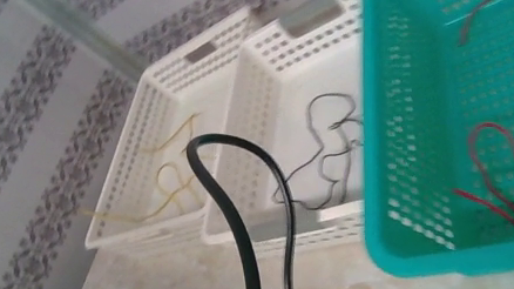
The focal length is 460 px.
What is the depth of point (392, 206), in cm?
33.1
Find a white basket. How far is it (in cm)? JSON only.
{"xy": [183, 86], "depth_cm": 80.8}
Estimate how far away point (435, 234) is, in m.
0.354
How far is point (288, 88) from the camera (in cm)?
63.2
